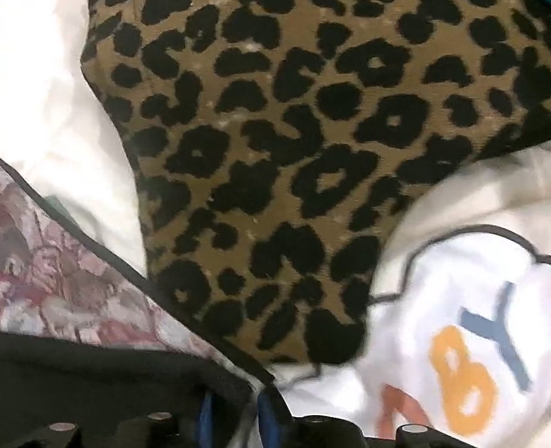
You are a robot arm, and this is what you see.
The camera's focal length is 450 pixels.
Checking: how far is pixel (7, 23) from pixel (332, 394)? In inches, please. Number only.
13.1
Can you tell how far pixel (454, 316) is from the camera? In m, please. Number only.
0.171
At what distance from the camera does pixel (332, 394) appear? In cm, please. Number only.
16.9
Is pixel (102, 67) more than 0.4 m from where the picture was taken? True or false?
False.
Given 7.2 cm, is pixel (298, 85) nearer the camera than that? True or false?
False.
